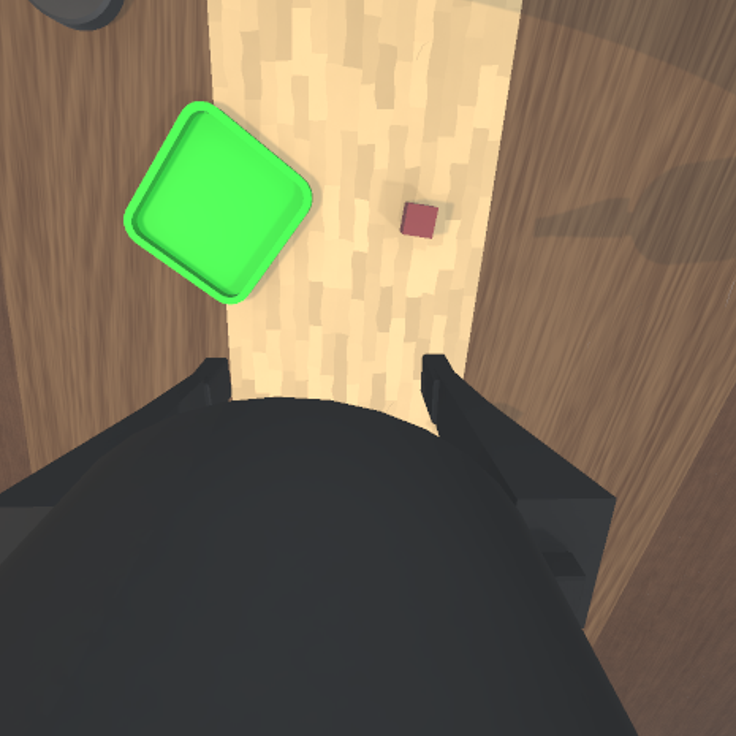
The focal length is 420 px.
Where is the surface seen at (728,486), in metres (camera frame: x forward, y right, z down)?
(1.732, 1.394, 0.452)

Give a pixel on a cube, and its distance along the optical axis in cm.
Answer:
(418, 220), 40.9 cm

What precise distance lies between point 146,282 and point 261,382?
0.557 ft

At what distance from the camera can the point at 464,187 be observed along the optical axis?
425 millimetres

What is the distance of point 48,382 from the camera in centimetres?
49.8

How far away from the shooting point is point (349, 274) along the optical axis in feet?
1.501

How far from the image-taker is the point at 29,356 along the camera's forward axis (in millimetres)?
484

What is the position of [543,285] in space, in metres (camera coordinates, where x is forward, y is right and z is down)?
(0.471, 0.192, -0.092)

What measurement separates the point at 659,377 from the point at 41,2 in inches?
28.56

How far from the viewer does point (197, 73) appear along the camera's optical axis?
1.231 ft

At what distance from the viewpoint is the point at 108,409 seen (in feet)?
1.691

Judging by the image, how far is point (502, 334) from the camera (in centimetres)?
49.3

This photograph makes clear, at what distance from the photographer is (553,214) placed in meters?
0.440

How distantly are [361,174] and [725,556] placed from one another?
2312 millimetres

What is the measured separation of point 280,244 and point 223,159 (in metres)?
0.098

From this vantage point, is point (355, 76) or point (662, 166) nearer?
point (355, 76)

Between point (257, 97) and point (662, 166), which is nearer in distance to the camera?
point (257, 97)

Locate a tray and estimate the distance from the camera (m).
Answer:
(217, 204), 0.420 m
